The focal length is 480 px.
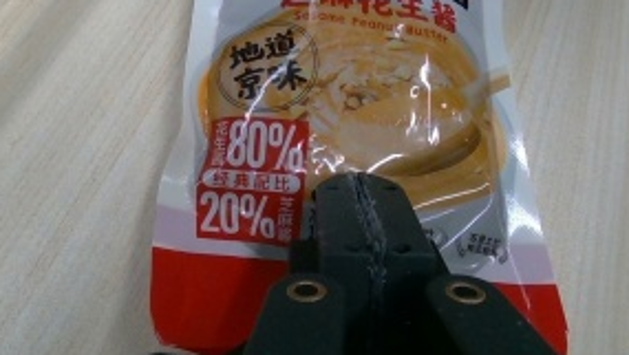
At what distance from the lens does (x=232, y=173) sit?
10.4 centimetres

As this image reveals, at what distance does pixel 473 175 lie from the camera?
11.3cm

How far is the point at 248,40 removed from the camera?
114 millimetres

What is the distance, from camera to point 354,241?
76mm

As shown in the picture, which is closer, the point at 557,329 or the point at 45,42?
the point at 557,329

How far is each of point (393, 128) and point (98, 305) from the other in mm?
74

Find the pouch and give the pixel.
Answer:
(354, 87)

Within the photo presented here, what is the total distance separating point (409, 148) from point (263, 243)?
0.140 ft

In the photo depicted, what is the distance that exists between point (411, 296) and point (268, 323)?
24 mm

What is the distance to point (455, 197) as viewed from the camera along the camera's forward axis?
4.36 inches

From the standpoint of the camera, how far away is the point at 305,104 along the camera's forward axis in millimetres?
107

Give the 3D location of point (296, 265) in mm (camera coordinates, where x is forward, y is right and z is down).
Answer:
(82, -3, 15)

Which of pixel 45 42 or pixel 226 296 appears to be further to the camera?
pixel 45 42

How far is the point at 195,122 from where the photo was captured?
0.111m

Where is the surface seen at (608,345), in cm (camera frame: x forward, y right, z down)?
(11.5, 7.1, 4.1)

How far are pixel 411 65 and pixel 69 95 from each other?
0.272ft

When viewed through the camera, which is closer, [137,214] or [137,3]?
[137,214]

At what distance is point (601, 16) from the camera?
163 millimetres
